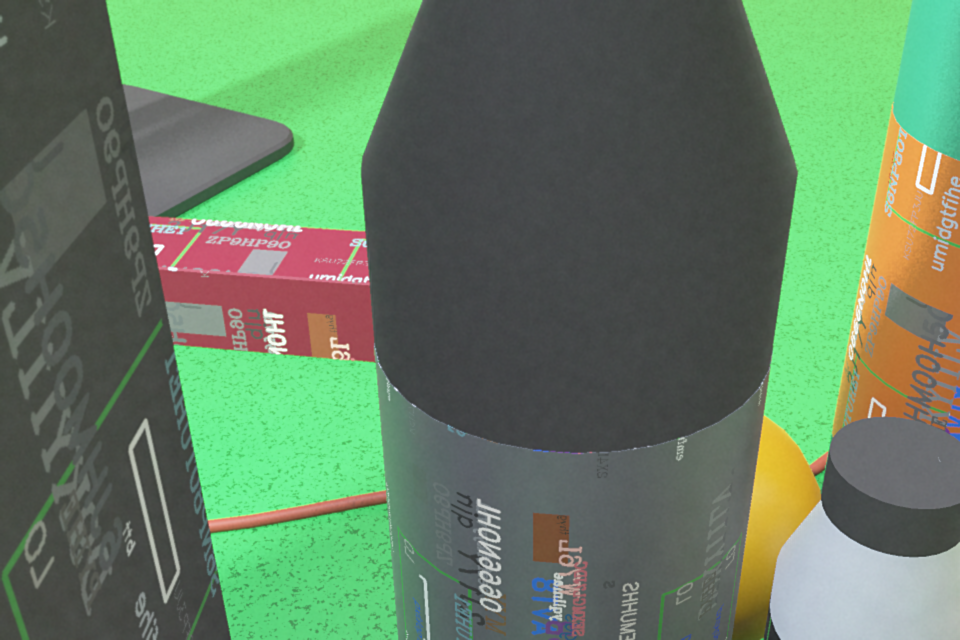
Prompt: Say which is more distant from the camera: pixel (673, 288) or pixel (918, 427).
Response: Pixel (918, 427) is further away.

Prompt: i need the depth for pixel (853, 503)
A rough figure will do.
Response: Somewhere near 23 centimetres.

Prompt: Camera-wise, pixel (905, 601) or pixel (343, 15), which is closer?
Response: Pretty sure it's pixel (905, 601).

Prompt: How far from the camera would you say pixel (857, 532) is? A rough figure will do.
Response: Roughly 23 centimetres.

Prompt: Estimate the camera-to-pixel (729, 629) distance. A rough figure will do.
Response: Roughly 24 centimetres from the viewpoint.

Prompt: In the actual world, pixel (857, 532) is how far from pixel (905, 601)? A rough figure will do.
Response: It comes to 2 centimetres.

